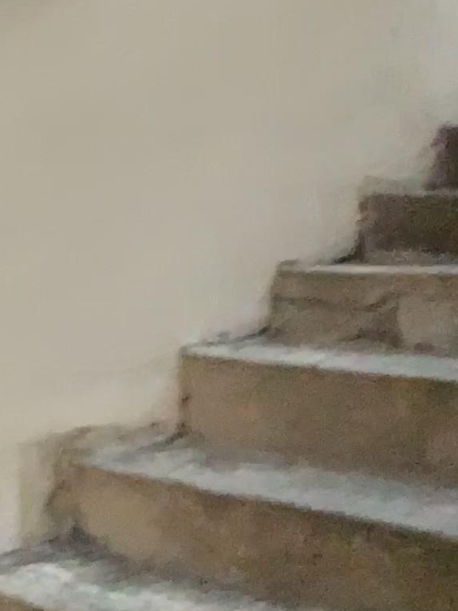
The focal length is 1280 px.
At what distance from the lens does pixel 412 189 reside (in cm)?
302

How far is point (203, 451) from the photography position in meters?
2.30

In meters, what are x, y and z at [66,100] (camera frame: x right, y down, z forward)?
(-0.28, -0.35, 2.22)

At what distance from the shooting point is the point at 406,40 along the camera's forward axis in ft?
10.0

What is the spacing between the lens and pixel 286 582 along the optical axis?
1.85m

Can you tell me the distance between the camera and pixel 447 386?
212 centimetres

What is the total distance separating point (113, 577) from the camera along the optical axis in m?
1.99

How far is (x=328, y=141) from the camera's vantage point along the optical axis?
2.84 meters

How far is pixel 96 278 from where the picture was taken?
2.29 metres

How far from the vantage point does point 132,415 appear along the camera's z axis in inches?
92.8
